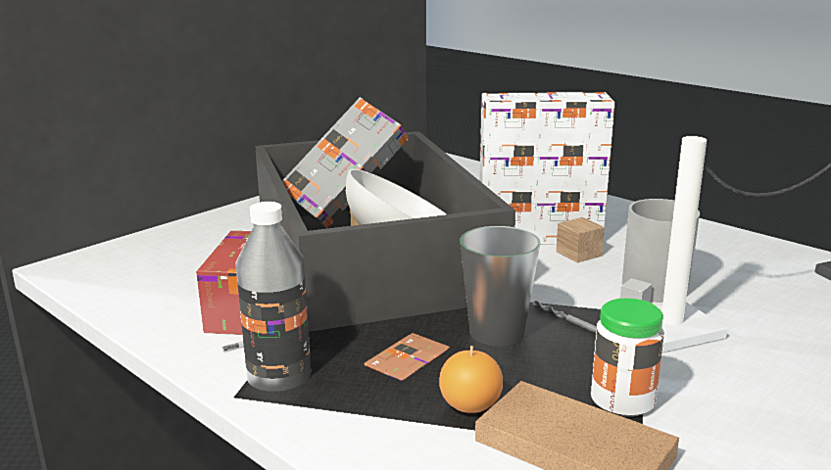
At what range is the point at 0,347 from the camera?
2300mm

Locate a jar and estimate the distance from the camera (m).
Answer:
(627, 356), 0.763 m

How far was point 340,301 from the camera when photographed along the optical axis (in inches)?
37.53

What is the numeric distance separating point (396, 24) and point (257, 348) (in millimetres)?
873

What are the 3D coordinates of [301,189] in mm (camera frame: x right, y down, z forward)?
(-162, -65, 1169)

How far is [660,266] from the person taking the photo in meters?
1.00

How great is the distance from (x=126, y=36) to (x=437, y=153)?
1.533 feet

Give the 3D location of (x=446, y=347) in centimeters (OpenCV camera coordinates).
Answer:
(3.4, 12.5, 91.8)

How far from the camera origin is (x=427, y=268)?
973mm

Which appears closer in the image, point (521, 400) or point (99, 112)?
point (521, 400)

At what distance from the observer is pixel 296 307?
81.8 cm

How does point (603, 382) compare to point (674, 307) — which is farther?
point (674, 307)

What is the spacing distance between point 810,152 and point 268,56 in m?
3.42

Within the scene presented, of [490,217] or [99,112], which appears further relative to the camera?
[99,112]

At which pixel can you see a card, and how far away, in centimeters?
(407, 356), 89.9 centimeters

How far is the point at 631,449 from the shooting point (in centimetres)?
71.0

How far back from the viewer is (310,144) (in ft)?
4.12

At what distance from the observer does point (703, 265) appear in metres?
1.12

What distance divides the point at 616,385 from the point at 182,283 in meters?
0.58
